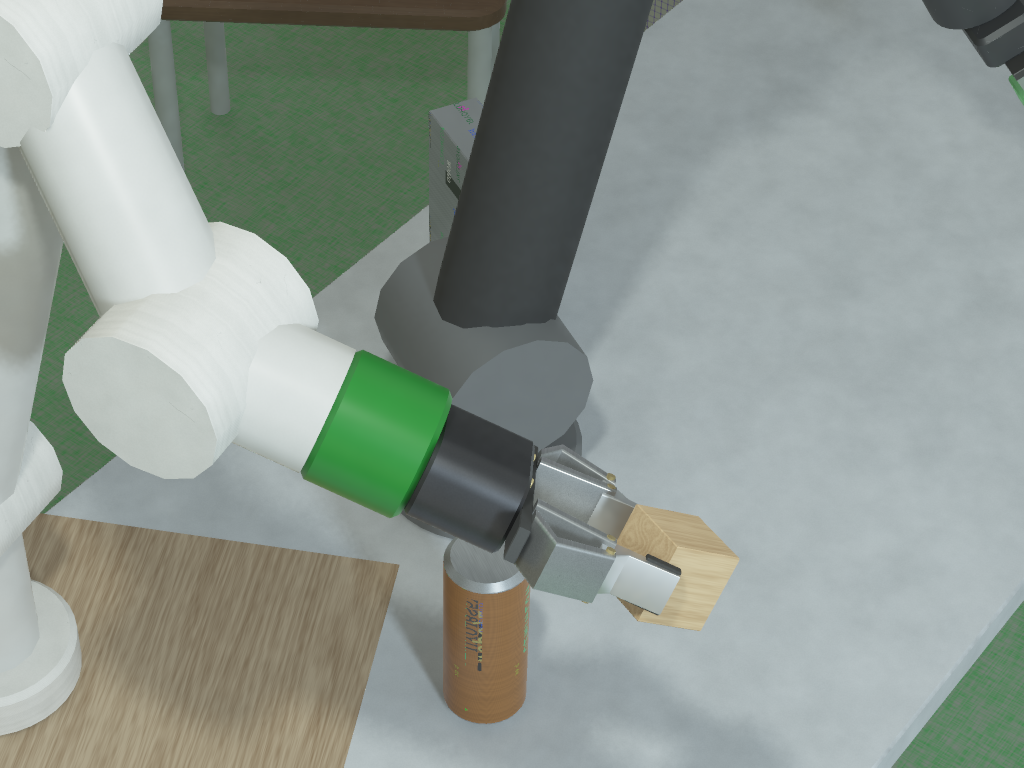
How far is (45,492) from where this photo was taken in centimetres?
140.5

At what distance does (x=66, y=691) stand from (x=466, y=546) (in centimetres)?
28.1

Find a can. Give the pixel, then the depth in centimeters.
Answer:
(484,634), 142.3 centimeters

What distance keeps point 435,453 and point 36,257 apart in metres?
0.251

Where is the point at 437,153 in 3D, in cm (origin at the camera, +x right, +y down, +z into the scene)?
(-5.3, -16.4, 167.3)

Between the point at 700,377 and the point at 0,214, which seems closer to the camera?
the point at 0,214

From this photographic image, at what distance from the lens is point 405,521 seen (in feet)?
5.294

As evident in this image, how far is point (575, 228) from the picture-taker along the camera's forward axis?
4.848 feet

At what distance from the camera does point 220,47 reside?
3.254 metres

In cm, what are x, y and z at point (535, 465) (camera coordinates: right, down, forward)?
(1.2, 4.0, 115.5)

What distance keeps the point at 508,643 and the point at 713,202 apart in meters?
0.552

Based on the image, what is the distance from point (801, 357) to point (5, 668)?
0.628 meters

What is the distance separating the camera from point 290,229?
3156 millimetres

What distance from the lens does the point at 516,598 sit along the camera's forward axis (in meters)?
1.411

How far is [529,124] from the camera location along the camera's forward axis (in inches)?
55.75

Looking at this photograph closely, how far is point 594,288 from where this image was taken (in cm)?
179.1

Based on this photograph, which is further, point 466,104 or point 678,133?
point 678,133

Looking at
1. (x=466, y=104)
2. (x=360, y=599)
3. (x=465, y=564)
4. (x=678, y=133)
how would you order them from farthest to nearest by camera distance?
1. (x=678, y=133)
2. (x=466, y=104)
3. (x=360, y=599)
4. (x=465, y=564)
